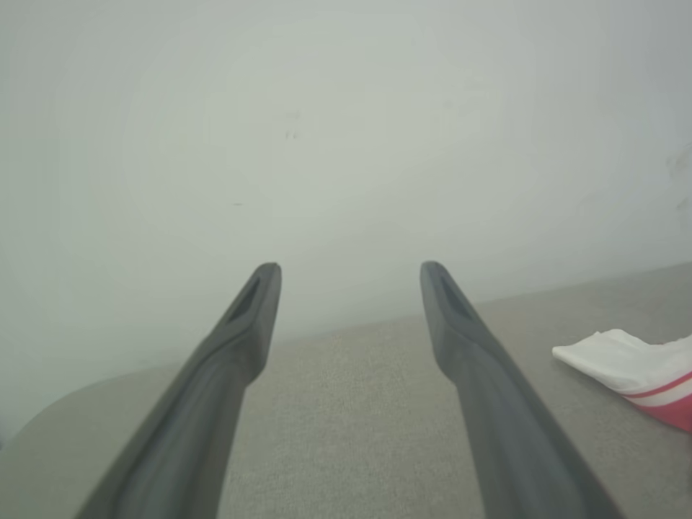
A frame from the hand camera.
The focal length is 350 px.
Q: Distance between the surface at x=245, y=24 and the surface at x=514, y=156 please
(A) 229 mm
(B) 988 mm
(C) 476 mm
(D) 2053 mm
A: C
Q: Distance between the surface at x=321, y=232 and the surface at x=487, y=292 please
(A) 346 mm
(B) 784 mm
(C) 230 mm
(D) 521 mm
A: A
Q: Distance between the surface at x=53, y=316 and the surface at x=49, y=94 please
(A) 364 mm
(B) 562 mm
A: A
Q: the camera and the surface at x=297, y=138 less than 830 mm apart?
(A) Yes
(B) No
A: A
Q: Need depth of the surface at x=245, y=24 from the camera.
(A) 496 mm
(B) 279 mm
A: A
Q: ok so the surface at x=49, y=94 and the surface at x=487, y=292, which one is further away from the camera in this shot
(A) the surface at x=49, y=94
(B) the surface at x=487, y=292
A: B
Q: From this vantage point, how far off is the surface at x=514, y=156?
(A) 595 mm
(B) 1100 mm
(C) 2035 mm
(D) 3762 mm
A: A
